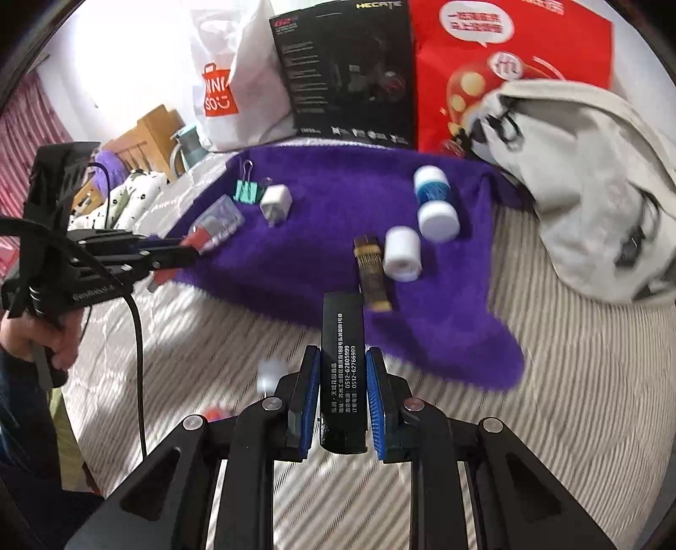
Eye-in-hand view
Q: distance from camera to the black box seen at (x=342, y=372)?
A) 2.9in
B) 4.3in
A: B
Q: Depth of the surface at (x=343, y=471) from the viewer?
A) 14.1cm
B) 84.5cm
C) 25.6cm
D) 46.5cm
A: A
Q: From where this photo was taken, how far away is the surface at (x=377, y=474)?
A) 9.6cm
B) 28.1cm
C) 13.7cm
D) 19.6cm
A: C
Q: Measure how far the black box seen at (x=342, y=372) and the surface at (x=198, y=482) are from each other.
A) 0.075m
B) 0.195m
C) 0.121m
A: A
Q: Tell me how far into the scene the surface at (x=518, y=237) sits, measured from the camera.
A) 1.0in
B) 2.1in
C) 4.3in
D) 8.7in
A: D
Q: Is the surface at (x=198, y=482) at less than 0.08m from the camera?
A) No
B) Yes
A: B
